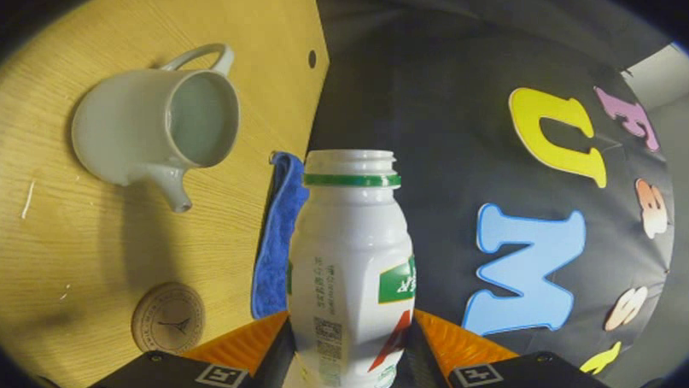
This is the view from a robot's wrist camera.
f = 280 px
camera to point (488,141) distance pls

513 mm

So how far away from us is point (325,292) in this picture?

98 mm

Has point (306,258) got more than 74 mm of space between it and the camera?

Yes

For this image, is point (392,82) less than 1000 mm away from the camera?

Yes

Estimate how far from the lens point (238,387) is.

58 mm

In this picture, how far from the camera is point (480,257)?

459 mm

